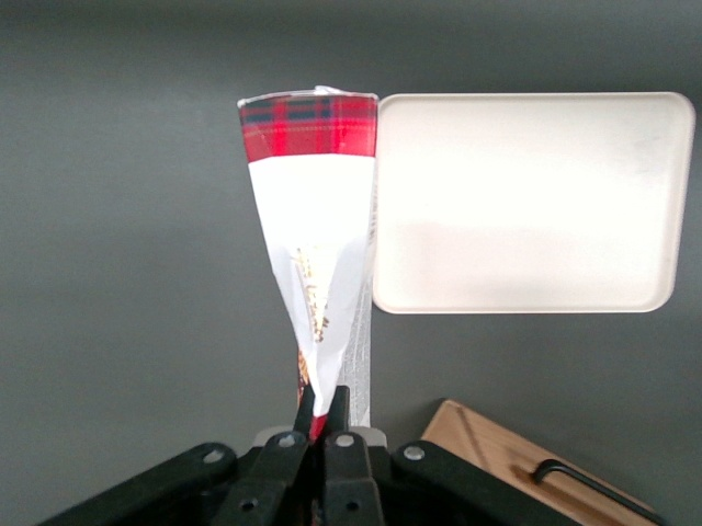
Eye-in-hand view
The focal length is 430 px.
I need to know which of the red cookie box near 312,219 and point 615,293 is farther from the camera. -> point 615,293
Is point 199,77 nearer to the camera than point 328,210, or the other way round? -> Point 328,210 is closer to the camera.
Need depth of point 540,115 from the camera. I need it in millimeters. No need to be exact. -> 502 mm or so.
Could you estimate how far point 199,272 is from the camera in millimeters? No need to be exact. -> That's 548 mm.
What depth would a depth sensor at the camera report for point 568,16 in millimeters? No need to be exact. -> 484 mm, roughly.
How far are point 615,293 and the red cookie box near 312,219 from each other in millimeters? No need to be exact. -> roughly 532 mm
